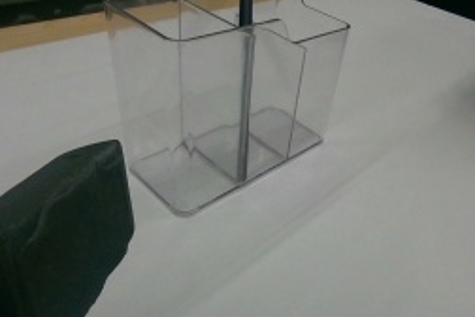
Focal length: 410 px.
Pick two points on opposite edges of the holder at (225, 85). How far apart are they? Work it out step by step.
Actual span ≈ 13.1 cm
Edge pixels: (120, 108), (335, 80)
Span in the image = √((335 − 120)² + (108 − 80)²) = 217 px
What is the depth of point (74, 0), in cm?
197.7
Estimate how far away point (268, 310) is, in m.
0.189
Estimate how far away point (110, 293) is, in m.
0.185
